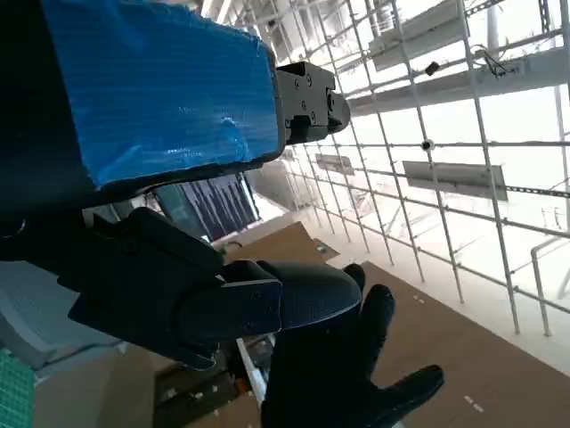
Find the depth of the point at <442, 14>. In m, please. Round it. Answer: 2.3
Which of these is closer to the viewer: the point at <111, 403> or the point at <419, 146>? Answer: point at <111, 403>
What's the camera depth reading for the point at <428, 145>? In m, please. Round it. Answer: 2.9
What distance is there between the point at <377, 121> and the point at <442, 14>? In m, please. Round it. Answer: 1.2
depth from camera for the point at <377, 121>
In m, please. Round it. Answer: 3.4
